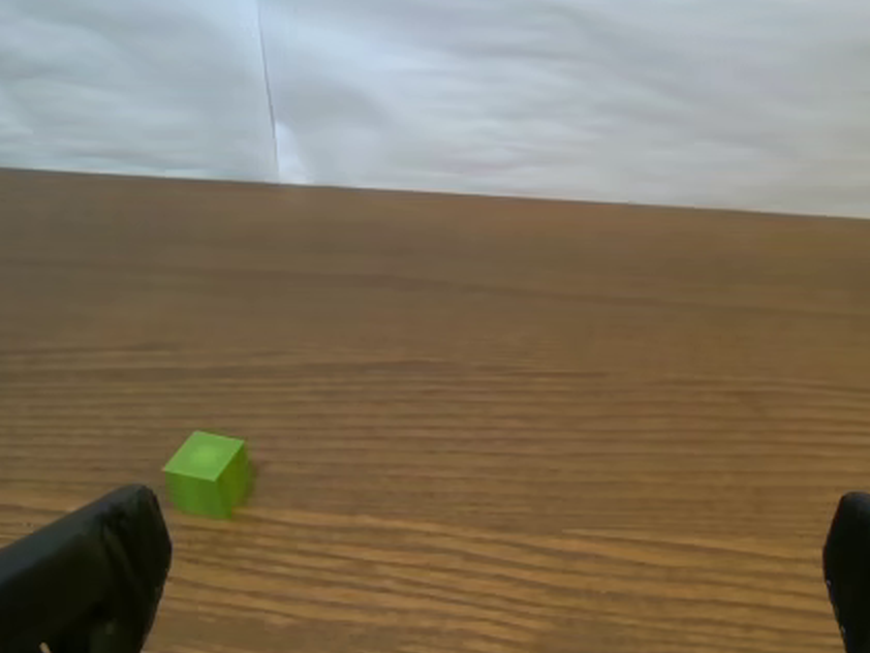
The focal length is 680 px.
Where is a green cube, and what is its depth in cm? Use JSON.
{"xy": [209, 470], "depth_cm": 29.9}
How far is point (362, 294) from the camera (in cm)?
47.9
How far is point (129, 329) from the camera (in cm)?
43.1
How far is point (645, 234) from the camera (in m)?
0.58
